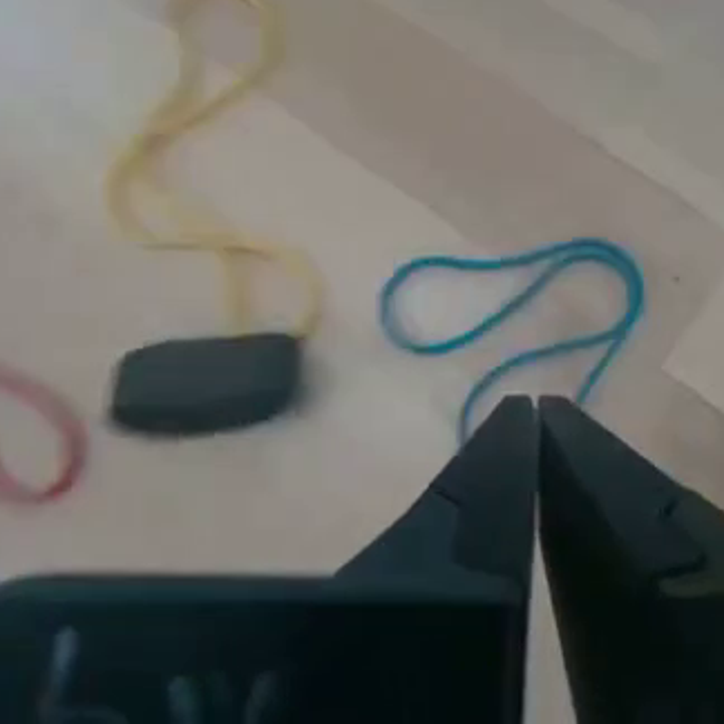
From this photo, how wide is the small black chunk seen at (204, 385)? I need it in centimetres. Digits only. 3
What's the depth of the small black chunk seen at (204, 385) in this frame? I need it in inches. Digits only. 8
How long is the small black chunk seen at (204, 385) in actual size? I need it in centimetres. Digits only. 5
